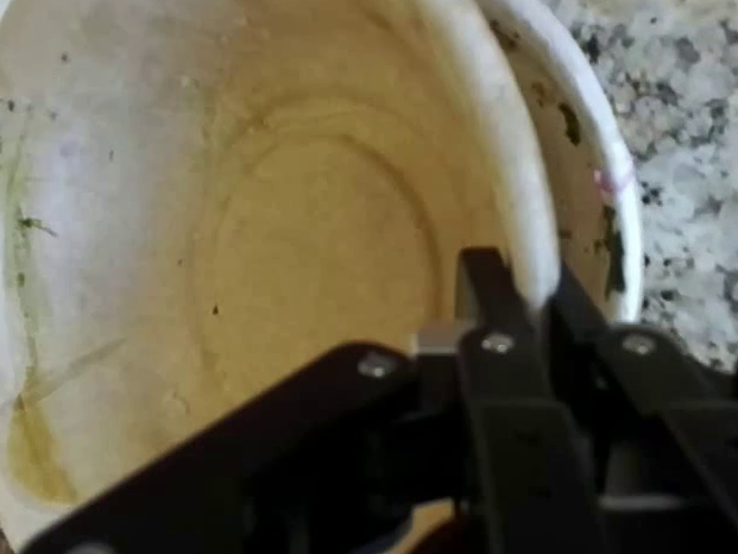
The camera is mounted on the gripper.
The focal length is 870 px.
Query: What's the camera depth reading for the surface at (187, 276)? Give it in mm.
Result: Roughly 260 mm.
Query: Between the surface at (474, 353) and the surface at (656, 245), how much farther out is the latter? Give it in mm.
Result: Roughly 184 mm.
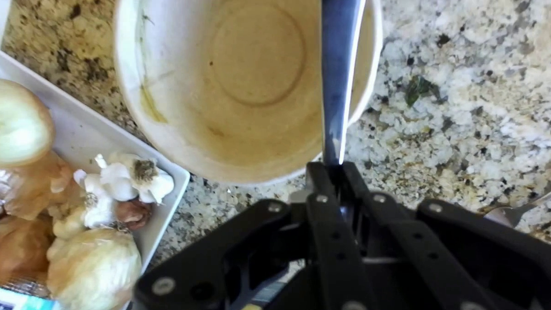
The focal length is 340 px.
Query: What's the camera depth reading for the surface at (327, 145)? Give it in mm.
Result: Roughly 162 mm.
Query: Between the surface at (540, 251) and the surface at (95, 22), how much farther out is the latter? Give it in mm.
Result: Roughly 247 mm.
